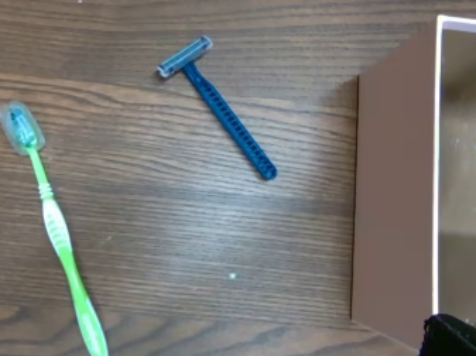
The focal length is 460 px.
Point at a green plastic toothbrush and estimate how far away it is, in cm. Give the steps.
Location: (19, 122)
Opposite edges: (12, 101), (108, 355)
Size in pixels = sqrt((108 - 12)^2 + (355 - 101)^2) = 272 px
True size: about 18.0 cm
Depth = focal length * true size / size in pixels = 460 * 18.0 / 272 = 30.4 cm
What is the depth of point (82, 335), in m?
0.31
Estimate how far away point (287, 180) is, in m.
0.34
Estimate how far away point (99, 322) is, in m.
0.31
